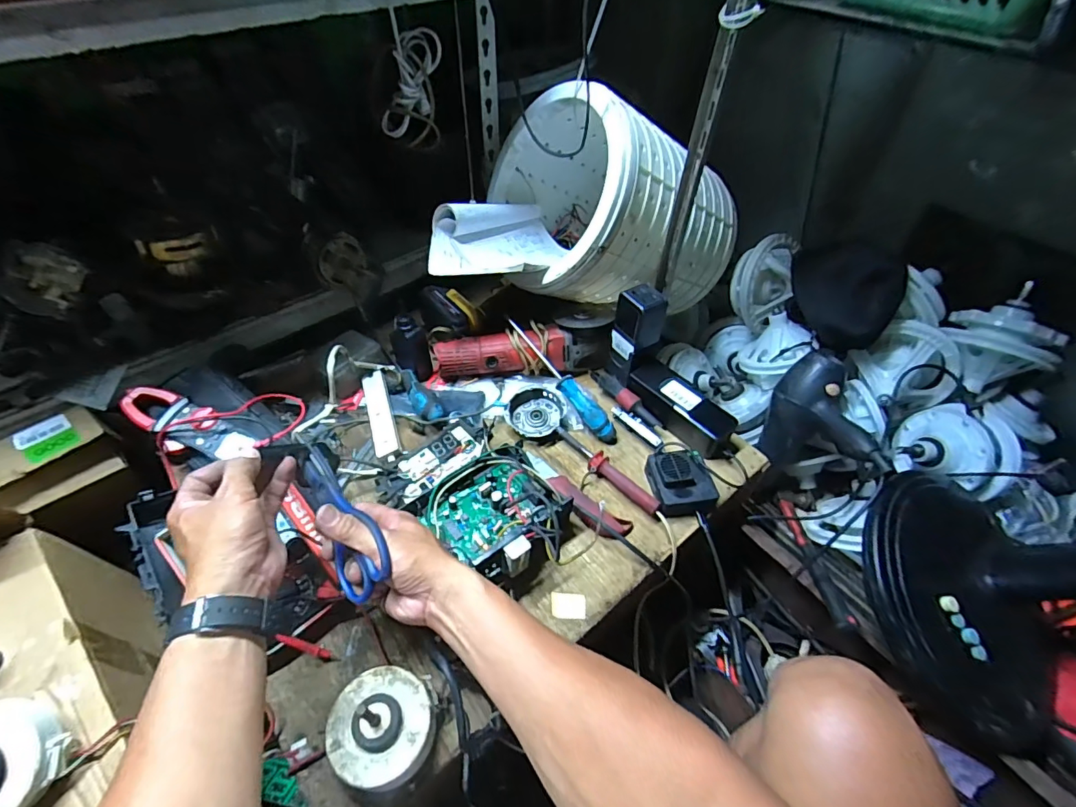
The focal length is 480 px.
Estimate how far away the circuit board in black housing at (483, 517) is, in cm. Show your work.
Edge pixels: (468, 466), (557, 558)
True size across the line of sight ~ 15.5 cm
Apparent size = sqrt((557 - 468)**2 + (558 - 466)**2) = 128 px
Depth = focal length * true size / apparent size = 480 * 15.5 / 128 = 58.1 cm
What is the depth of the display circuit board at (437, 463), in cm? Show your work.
Edge pixels: (402, 493), (485, 438)
True size across the line of sight ~ 13.7 cm
Apparent size = sqrt((485 - 402)**2 + (493 - 438)**2) = 100 px
Depth = focal length * true size / apparent size = 480 * 13.7 / 100 = 65.8 cm
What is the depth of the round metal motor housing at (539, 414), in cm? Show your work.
Edge pixels: (506, 417), (563, 417)
True size across the line of sight ~ 8.3 cm
Apparent size = 563 - 506 = 57 px
Depth = focal length * true size / apparent size = 480 * 8.3 / 57 = 69.9 cm
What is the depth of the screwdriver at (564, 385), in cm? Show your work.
Edge pixels: (509, 317), (614, 443)
True size across the line of sight ~ 24.3 cm
Apparent size = sqrt((614 - 509)**2 + (443 - 317)**2) = 164 px
Depth = focal length * true size / apparent size = 480 * 24.3 / 164 = 71.1 cm
